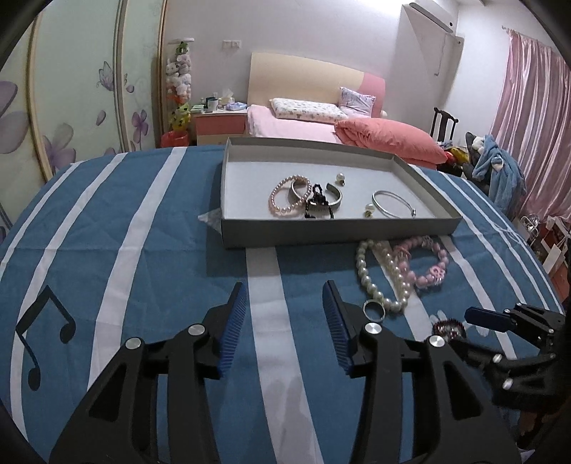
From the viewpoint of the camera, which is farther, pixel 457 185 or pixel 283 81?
pixel 283 81

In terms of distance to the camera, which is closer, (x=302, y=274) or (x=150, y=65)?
(x=302, y=274)

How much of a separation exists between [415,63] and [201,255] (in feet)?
10.36

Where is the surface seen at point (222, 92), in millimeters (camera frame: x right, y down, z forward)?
(-611, -1358, 1781)

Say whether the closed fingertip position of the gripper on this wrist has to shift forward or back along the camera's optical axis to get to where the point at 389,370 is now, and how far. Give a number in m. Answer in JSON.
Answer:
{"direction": "back", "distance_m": 0.077}

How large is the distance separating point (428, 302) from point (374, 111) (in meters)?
2.54

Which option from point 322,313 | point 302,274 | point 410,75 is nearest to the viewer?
point 322,313

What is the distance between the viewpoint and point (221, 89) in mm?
1757

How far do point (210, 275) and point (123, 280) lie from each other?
0.269ft

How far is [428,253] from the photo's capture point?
0.758 ft

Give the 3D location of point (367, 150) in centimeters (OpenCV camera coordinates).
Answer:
(15.9, -15.7, 38.1)

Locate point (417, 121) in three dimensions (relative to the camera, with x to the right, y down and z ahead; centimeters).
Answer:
(183.2, -151.7, 235.2)

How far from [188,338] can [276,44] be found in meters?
2.36

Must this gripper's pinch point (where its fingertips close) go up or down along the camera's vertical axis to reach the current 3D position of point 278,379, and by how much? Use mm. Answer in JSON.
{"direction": "down", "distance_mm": 62}

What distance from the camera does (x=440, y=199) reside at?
292 millimetres

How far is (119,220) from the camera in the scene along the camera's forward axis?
0.20 m

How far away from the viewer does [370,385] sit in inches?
1.98

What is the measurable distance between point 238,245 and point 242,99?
217.3 cm

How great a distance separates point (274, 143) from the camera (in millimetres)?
342

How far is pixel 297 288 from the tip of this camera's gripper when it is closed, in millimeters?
49

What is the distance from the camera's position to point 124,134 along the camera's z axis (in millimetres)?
1076

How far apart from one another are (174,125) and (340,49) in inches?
72.71

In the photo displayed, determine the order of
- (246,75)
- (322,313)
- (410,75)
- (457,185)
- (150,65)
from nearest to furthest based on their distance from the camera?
(322,313)
(457,185)
(150,65)
(246,75)
(410,75)

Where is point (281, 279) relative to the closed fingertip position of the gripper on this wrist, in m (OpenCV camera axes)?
(-0.003, 0.005, 0.051)

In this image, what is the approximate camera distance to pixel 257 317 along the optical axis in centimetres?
15.3

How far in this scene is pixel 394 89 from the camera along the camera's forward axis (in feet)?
6.60

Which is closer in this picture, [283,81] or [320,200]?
[320,200]
